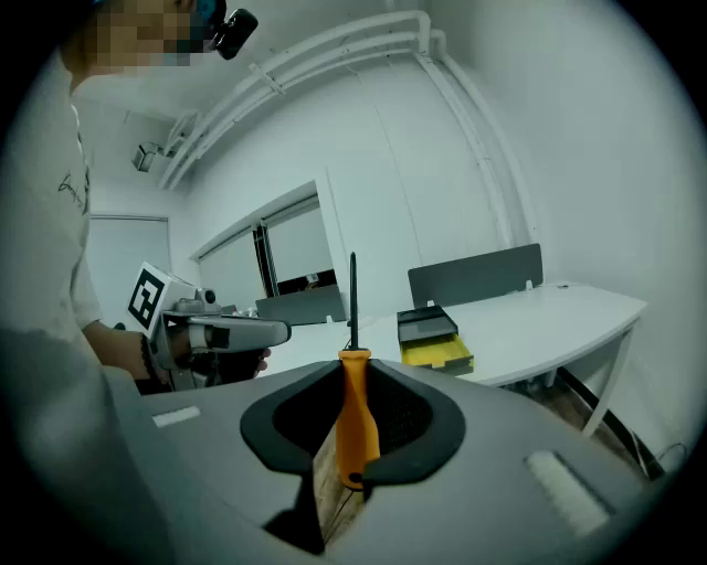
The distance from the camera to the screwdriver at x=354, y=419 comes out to 10.3 centimetres.
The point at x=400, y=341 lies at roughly 53.1 centimetres from the camera.
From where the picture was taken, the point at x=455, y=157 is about 82.4 centimetres away.
